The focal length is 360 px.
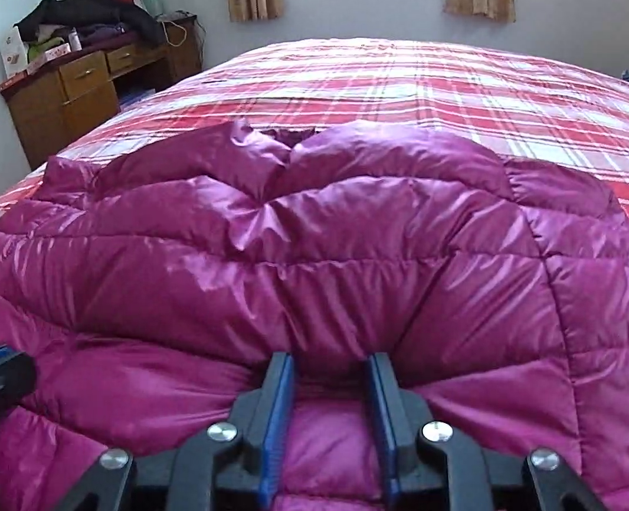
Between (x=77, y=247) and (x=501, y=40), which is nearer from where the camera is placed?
(x=77, y=247)

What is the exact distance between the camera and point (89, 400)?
0.116 m

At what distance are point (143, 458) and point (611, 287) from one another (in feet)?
0.571

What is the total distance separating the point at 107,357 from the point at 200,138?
12.9cm

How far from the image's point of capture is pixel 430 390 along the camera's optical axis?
0.112m

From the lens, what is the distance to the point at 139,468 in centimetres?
6.9

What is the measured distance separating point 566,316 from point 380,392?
77 millimetres

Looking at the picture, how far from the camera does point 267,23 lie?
6.093 ft

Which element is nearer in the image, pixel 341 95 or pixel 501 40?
pixel 341 95

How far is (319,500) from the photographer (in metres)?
0.090

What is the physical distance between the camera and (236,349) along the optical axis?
127 mm

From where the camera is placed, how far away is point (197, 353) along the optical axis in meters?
0.132

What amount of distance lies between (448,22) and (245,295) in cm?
207.1

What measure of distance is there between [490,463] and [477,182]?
0.124m

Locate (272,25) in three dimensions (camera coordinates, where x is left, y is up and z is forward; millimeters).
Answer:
(261, 1386, 1859)

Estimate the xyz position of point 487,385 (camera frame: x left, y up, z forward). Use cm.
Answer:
(-5.7, -4.3, 10.5)

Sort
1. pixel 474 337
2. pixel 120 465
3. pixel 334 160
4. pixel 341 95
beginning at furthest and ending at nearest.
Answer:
pixel 341 95 → pixel 334 160 → pixel 474 337 → pixel 120 465

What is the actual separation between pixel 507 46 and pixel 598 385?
2.086m

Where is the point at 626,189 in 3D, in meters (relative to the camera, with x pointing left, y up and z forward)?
(-0.287, 0.067, 0.241)

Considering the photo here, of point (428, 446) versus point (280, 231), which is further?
point (280, 231)

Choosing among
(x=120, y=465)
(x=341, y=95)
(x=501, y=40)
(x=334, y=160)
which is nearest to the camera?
(x=120, y=465)

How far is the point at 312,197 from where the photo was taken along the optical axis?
0.504 ft

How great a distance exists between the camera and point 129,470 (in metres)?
0.064
